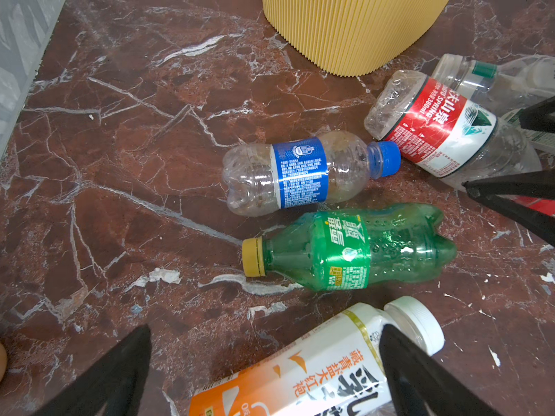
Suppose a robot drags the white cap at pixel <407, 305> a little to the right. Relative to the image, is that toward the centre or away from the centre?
away from the centre

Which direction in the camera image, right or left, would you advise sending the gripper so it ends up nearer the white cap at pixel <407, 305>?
right

